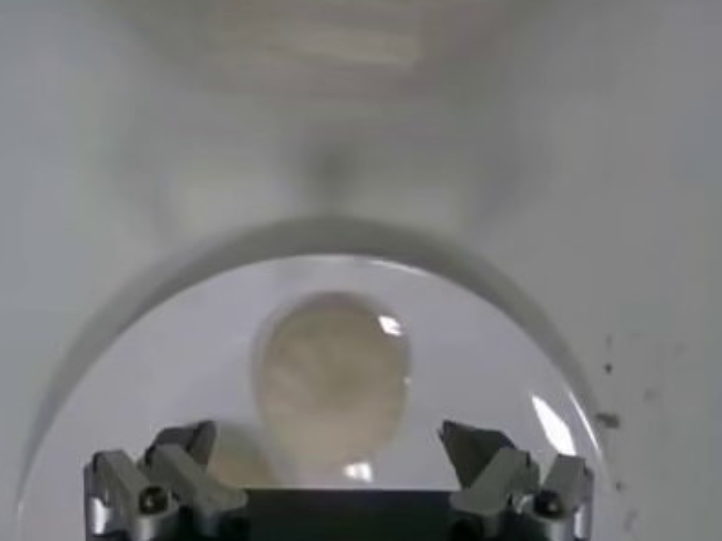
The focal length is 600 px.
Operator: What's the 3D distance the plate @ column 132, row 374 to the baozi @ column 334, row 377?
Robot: 104 millimetres
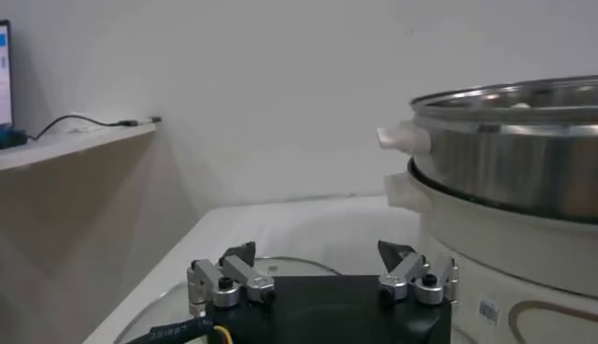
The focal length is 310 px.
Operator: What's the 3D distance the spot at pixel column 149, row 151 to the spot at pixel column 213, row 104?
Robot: 197 millimetres
